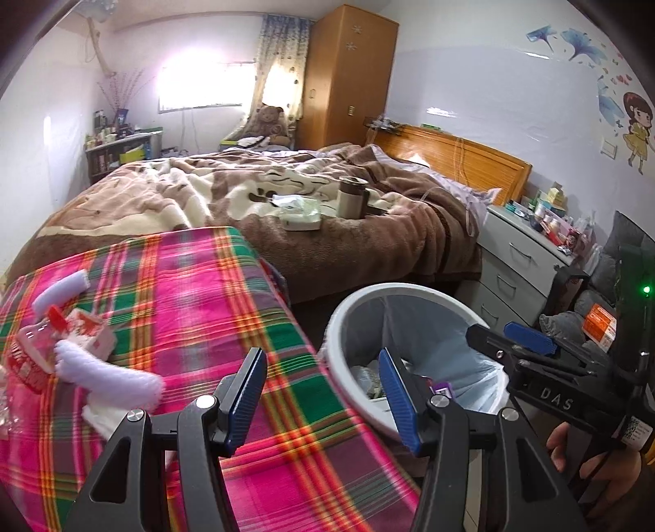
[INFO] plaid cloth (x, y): [184, 295]
